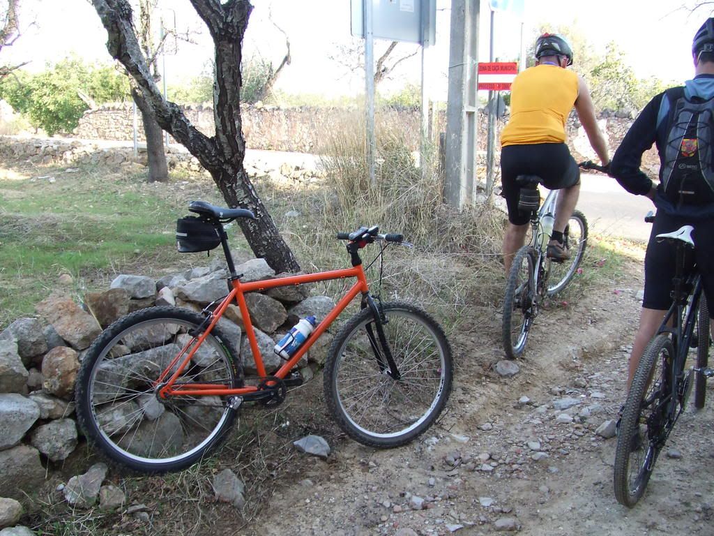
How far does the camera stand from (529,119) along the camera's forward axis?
3986 mm

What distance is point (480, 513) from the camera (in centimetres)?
271

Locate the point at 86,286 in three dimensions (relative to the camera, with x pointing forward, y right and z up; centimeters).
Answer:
(454, -209, -14)

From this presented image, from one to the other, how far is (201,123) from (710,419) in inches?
745

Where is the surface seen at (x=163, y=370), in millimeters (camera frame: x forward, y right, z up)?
(2912, -960, -507)

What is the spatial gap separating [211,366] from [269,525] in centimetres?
83

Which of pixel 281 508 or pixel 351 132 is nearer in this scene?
pixel 281 508

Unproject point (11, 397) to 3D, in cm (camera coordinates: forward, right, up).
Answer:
(258, -152, -57)

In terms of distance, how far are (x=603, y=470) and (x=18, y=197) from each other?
984 centimetres

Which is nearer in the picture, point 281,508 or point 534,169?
point 281,508

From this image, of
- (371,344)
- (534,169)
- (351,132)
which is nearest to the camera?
(371,344)

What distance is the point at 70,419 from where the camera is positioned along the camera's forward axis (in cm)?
272

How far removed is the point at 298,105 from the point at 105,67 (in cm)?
1183

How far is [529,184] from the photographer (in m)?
4.02

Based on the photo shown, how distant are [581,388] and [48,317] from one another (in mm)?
3199

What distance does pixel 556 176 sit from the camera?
4.09 m

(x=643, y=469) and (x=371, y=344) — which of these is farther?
(x=371, y=344)

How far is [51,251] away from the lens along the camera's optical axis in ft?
18.7

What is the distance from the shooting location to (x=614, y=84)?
20219 millimetres

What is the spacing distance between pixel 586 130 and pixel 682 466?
2.29 metres

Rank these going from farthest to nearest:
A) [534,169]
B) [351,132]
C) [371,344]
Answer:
[351,132] > [534,169] > [371,344]

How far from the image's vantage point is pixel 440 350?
3.30 meters

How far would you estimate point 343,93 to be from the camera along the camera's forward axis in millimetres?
7270
